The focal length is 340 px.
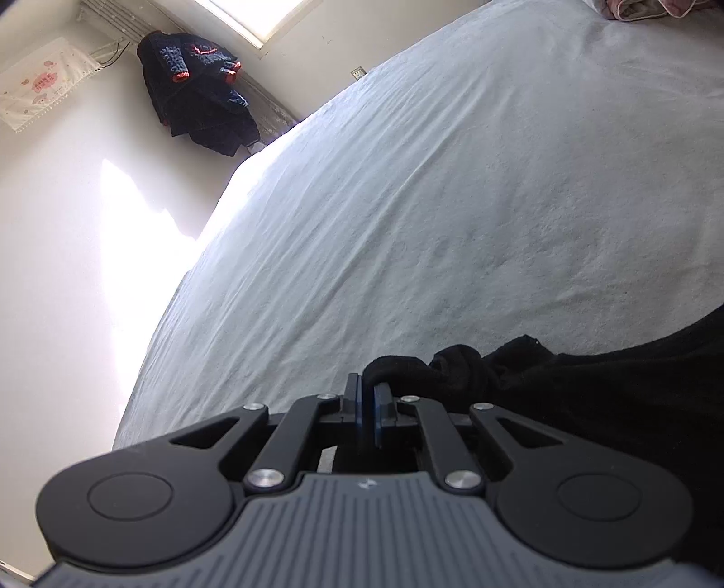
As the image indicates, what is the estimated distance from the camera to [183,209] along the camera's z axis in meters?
1.829

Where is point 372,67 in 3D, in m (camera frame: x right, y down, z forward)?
(0.047, -1.512, 1.807)

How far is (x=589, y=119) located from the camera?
0.256m

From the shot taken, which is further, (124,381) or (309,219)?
(124,381)

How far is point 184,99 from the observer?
64.91 inches

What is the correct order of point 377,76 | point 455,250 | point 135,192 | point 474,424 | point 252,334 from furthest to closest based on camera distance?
point 135,192 > point 377,76 > point 252,334 > point 455,250 > point 474,424

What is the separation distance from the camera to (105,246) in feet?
4.603

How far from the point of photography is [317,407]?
0.089 metres

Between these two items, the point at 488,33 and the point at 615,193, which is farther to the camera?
the point at 488,33

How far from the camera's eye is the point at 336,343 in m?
0.351

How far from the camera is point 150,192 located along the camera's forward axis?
1.670 metres

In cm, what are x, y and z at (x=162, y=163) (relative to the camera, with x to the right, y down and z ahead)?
(-130.5, -87.8, 175.5)

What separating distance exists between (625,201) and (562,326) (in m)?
0.120

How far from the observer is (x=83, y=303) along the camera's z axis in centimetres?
125.3

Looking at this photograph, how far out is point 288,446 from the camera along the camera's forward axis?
68 mm

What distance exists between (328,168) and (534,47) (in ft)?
1.561

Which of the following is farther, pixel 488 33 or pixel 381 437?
pixel 488 33

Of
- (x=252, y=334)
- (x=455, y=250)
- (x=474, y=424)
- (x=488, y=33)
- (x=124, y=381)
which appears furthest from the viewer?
(x=124, y=381)

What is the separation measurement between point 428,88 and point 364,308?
48.4cm

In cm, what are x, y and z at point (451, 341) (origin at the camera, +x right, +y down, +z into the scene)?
(6.7, 3.2, 25.5)

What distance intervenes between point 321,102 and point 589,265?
237.3cm

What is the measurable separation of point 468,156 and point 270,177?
30.74 inches

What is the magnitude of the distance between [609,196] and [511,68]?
352 millimetres
